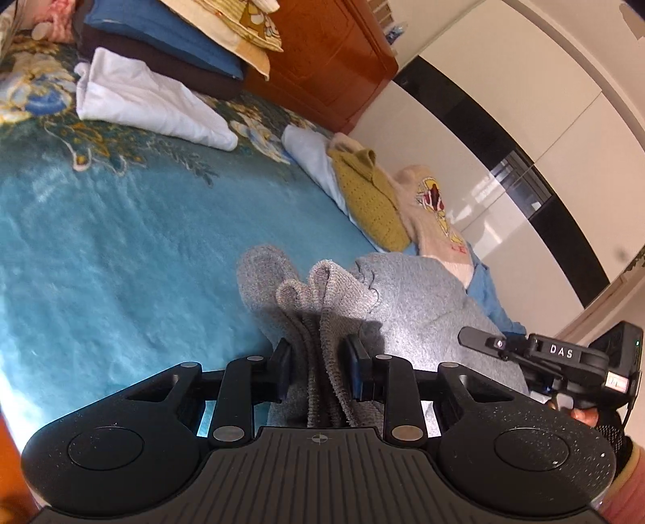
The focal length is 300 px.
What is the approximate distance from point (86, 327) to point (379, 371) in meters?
0.154

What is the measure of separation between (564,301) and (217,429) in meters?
2.238

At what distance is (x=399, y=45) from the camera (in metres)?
1.428

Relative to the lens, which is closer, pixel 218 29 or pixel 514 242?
pixel 218 29

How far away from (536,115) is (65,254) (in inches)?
89.12

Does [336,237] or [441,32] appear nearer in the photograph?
[336,237]

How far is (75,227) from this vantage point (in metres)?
0.156

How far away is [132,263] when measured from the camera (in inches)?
7.08

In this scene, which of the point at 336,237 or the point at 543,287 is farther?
the point at 543,287

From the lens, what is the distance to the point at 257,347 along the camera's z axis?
0.716 feet

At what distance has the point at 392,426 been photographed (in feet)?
0.208

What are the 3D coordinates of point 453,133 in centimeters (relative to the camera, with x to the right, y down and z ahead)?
(87.3, -92.4, 166.0)

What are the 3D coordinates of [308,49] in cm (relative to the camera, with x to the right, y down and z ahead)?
(-4.0, -82.8, 87.6)

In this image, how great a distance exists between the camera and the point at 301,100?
113.1cm

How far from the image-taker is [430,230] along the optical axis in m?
0.573

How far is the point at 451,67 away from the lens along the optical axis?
1545mm

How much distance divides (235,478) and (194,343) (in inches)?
5.85

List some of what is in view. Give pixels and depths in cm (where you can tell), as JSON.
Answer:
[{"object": "grey sweater", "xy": [407, 298]}, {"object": "bed", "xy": [101, 250], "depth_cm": 16.5}]
